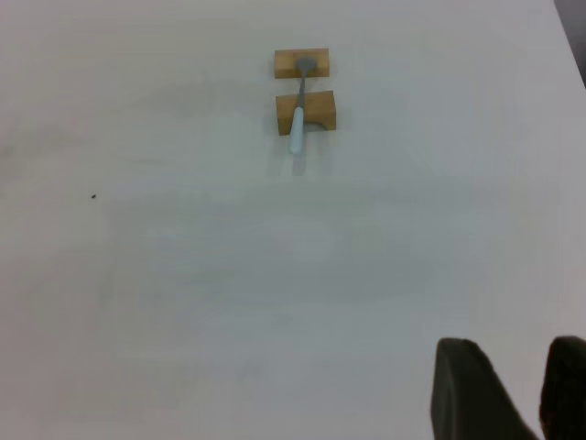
(1) Point to the spoon, then give the depth in inches.
Solution: (299, 110), 21.9 inches
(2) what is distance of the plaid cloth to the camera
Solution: I can't see the plaid cloth here.
(3) How far back from pixel (560, 389) is pixel (109, 236) along the optical axis?
Solution: Around 16.4 inches
